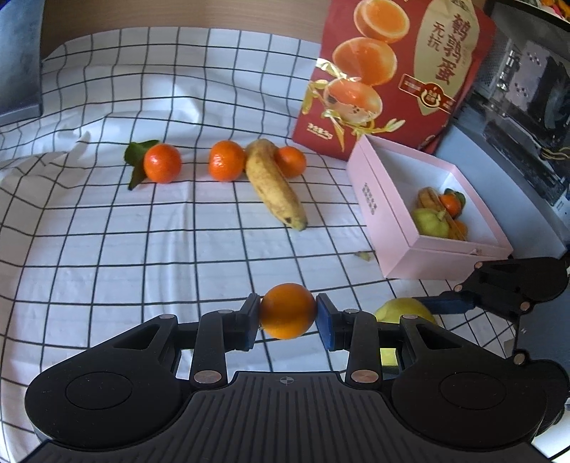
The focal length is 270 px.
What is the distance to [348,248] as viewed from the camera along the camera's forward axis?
285mm

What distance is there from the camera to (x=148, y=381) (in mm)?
53

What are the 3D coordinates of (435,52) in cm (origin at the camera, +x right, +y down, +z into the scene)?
(21.5, -26.2, 26.9)

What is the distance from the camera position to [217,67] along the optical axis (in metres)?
0.344

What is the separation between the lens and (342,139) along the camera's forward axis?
0.381 m

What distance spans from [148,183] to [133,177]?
0.067 ft

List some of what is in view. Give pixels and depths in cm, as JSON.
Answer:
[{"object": "small scrap", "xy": [363, 255], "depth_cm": 27.6}, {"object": "red printed carton", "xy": [392, 71], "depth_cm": 29.7}, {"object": "leafy tangerine", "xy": [162, 163], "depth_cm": 25.9}, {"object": "banana", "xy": [274, 185], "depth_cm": 27.2}, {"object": "box", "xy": [371, 199], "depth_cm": 30.9}, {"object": "green pear", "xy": [429, 223], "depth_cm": 24.5}]

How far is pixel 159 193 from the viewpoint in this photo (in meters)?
0.272

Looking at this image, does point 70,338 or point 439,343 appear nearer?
point 439,343

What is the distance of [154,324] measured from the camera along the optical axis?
0.282ft

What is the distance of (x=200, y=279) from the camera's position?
218 millimetres

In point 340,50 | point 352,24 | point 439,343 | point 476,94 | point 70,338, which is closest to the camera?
point 439,343

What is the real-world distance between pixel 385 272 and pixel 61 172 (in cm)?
40.7

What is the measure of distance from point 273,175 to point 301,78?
0.749 feet

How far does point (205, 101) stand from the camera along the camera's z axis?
325 mm

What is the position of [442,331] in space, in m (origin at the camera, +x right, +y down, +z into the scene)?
(0.054, 0.033, 0.076)

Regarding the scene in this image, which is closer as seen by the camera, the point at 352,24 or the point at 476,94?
the point at 352,24

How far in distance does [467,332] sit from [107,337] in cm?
35.7
